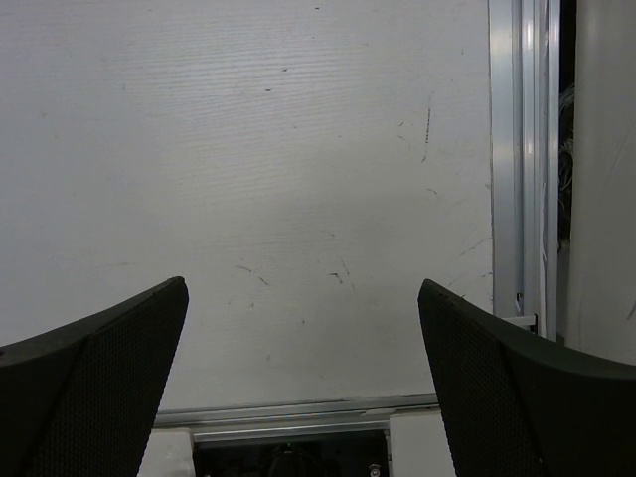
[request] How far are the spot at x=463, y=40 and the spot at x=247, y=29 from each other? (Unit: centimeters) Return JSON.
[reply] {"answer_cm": 18.4}
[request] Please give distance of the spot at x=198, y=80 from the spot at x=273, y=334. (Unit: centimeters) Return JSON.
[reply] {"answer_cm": 24.2}
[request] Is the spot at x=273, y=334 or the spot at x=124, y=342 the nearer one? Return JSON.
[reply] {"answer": "spot at x=124, y=342"}
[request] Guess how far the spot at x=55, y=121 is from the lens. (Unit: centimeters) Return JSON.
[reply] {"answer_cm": 34.7}
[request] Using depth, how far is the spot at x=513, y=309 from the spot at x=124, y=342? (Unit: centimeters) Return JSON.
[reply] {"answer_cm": 36.8}
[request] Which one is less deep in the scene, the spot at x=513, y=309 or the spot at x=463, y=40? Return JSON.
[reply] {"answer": "spot at x=463, y=40"}
